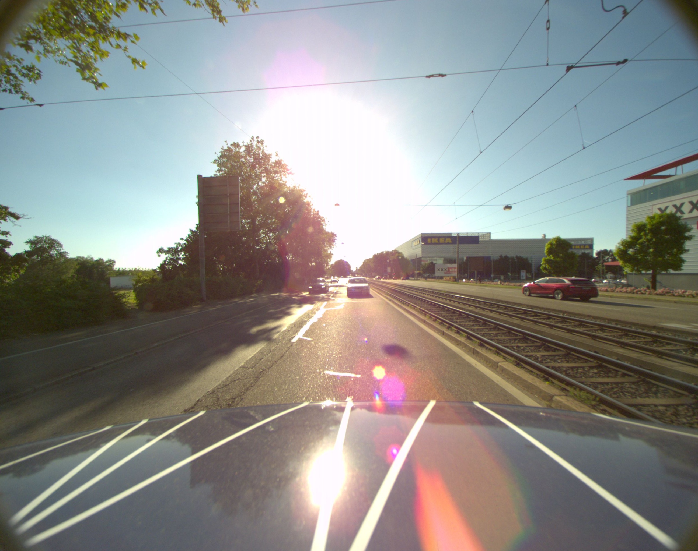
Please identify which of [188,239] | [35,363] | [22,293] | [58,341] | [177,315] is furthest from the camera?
[188,239]

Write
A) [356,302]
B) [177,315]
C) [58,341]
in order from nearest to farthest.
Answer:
[58,341]
[177,315]
[356,302]

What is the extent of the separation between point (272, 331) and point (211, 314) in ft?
16.9

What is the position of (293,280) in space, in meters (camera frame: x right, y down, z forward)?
(-9.08, 0.32, 38.86)

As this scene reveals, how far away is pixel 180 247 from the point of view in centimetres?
2422

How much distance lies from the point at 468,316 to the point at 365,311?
15.1 ft

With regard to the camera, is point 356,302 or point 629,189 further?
point 629,189

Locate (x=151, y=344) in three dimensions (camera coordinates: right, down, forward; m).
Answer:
(-5.05, 1.68, 6.23)

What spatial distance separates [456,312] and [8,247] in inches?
773

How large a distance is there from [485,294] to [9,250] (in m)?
29.0

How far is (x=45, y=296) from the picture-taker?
7.59m

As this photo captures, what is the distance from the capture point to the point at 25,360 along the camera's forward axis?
510 cm

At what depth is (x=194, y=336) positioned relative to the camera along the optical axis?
722 centimetres

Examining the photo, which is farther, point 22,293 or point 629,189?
point 629,189

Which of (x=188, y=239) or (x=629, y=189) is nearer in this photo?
(x=188, y=239)

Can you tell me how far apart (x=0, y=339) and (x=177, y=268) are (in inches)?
675

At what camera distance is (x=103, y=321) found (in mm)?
8280

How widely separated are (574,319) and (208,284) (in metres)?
19.6

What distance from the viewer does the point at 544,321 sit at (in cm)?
951

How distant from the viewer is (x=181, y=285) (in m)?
13.9

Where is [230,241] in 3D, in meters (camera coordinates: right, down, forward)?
(-12.13, -3.72, 24.83)

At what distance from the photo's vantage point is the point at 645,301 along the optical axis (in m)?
16.5

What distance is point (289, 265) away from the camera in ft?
135
